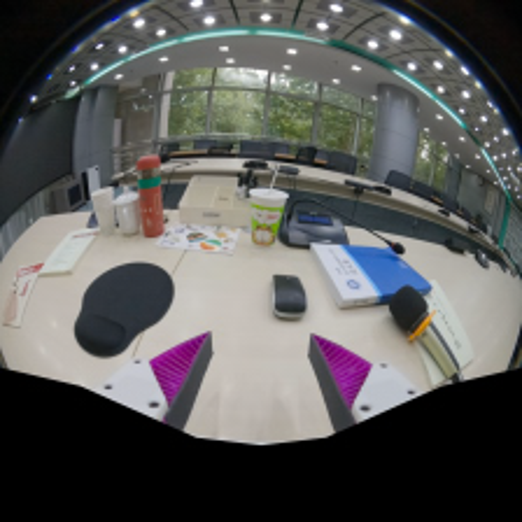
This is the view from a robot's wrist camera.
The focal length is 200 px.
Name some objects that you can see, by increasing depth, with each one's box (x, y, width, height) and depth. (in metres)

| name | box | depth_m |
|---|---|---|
| black mouse pad | [75, 263, 100, 94] | 0.310 |
| black computer mouse | [273, 275, 35, 44] | 0.325 |
| red bottle | [137, 154, 26, 84] | 0.404 |
| blue and white book | [310, 242, 121, 66] | 0.405 |
| green and white cup | [249, 189, 40, 58] | 0.438 |
| white paper cup | [91, 186, 23, 49] | 0.448 |
| white bottle | [114, 186, 26, 49] | 0.451 |
| colorful sticker sheet | [156, 224, 84, 30] | 0.523 |
| conference microphone base | [280, 212, 70, 37] | 0.545 |
| beige box | [179, 175, 73, 51] | 0.601 |

